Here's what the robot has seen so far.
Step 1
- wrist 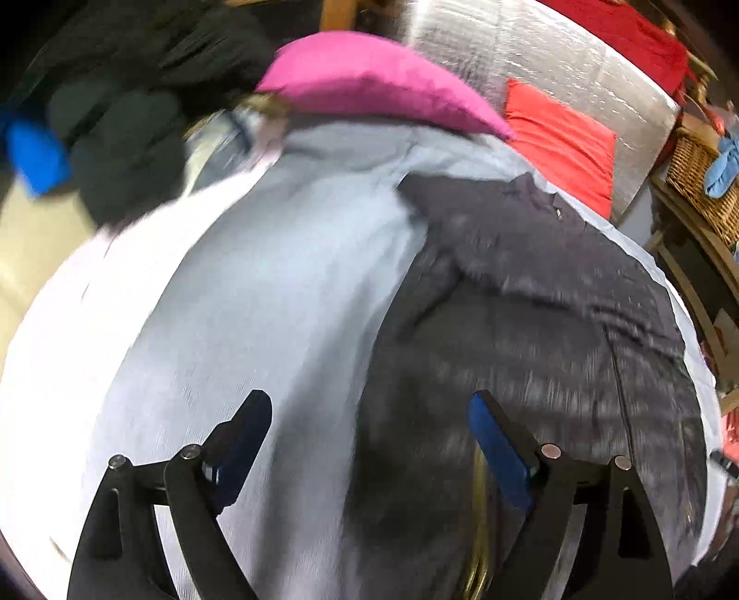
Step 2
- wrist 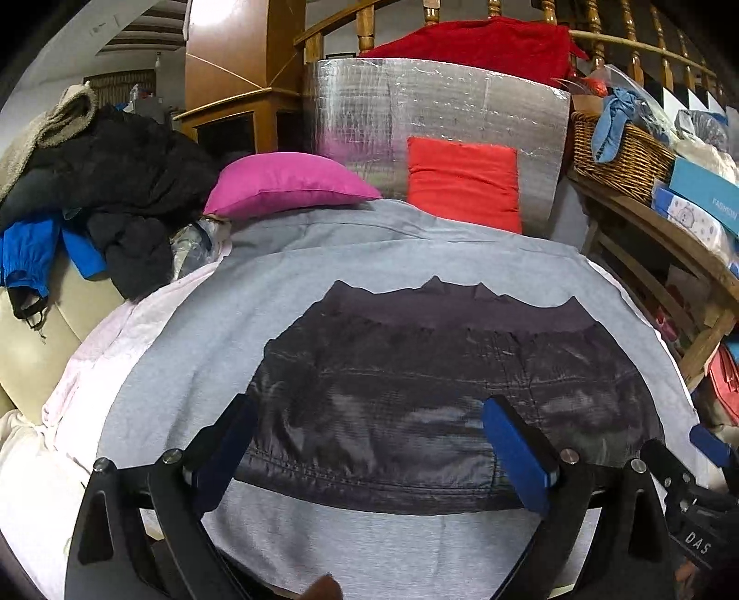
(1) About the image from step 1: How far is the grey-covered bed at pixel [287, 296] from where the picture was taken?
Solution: 20.4 centimeters
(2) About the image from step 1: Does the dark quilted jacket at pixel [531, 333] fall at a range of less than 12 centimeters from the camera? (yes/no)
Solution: No
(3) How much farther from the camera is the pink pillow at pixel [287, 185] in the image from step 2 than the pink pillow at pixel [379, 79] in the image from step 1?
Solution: 28.3 centimeters
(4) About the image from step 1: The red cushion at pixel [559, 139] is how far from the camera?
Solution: 52.5 centimeters
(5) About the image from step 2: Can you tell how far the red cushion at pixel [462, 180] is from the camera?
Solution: 80.5 centimeters
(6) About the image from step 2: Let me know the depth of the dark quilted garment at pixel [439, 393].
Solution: 27.9 centimeters
